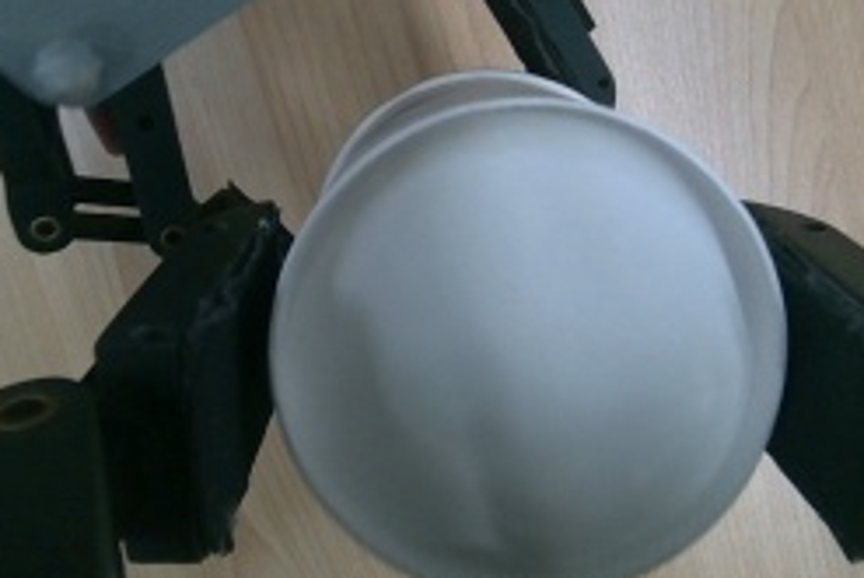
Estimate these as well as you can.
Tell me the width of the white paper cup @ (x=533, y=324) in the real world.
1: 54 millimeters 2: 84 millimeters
1: 54 millimeters
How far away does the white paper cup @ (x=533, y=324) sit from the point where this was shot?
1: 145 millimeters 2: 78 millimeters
2: 78 millimeters
